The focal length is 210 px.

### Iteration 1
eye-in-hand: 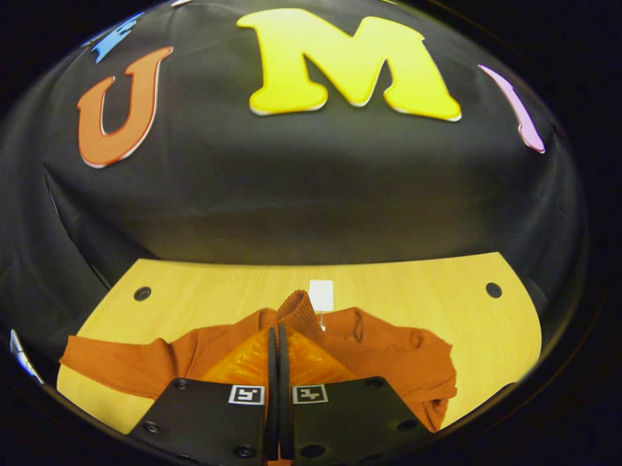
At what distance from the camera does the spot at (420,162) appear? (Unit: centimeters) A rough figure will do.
~31 cm


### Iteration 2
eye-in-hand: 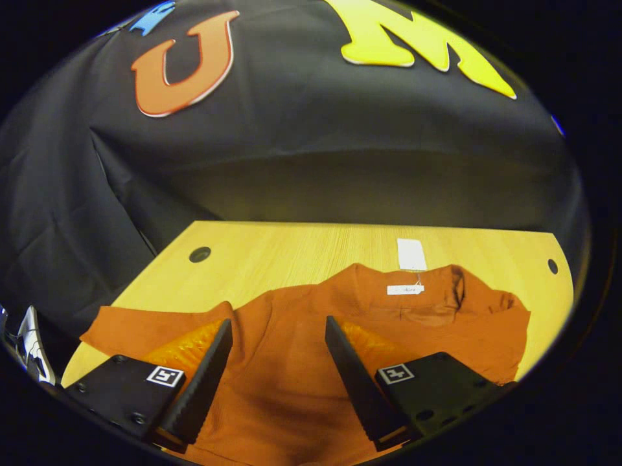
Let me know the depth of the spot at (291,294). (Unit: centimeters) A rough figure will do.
~30 cm

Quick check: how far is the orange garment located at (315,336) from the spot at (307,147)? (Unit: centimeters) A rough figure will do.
~33 cm


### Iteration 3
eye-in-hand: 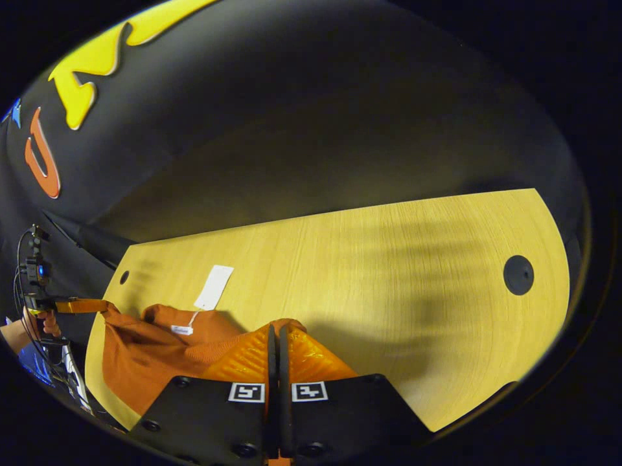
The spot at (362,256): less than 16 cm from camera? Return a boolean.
false

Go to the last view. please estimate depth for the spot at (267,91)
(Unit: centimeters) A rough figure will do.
~13 cm

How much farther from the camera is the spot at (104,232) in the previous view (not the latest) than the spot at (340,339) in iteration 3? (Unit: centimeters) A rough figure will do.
19 cm

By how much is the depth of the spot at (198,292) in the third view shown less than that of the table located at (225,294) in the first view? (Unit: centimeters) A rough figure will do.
9 cm

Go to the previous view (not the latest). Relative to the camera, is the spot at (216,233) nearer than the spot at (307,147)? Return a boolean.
false

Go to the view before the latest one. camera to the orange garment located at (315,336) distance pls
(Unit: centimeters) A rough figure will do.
~23 cm

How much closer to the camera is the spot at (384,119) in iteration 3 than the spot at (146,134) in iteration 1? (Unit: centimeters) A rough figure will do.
11 cm

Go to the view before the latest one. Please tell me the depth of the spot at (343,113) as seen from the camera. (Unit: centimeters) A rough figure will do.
~28 cm

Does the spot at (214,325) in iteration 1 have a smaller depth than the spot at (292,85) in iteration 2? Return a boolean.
false

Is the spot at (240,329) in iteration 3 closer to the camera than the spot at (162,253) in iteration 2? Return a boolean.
true

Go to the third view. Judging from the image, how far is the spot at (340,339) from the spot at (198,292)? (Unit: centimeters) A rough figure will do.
~25 cm

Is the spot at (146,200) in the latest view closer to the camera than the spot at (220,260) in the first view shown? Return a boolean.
true

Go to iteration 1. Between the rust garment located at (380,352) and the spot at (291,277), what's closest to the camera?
the rust garment located at (380,352)

